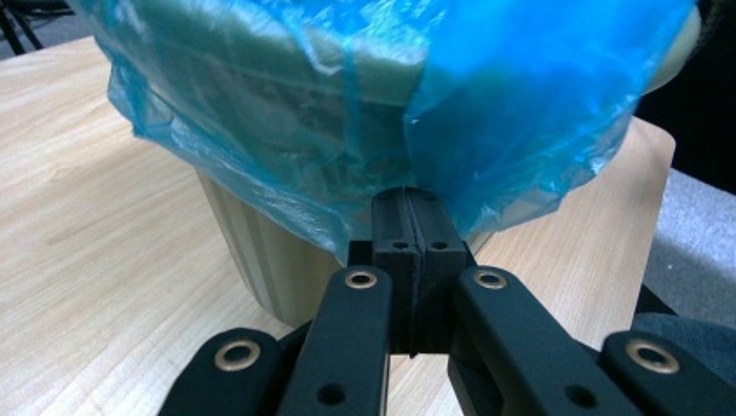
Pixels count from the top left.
i need the depth for pixel x=197, y=326
Report lengths in inches. A rough figure will do. Write numbers in words.
Nine inches
Let me know the depth of pixel x=47, y=54. Report lengths in inches. A rough figure will do. Write numbers in words.
Sixteen inches
Does pixel x=242, y=243 lie farther from the camera than pixel x=636, y=146? True or false?
False
Range to pixel x=679, y=245, in inches? A rough figure will do. Write numbers in words.
Forty-six inches
Give me the depth of pixel x=162, y=345. Report lengths in inches. A rough figure will do. Write numbers in words.
Nine inches
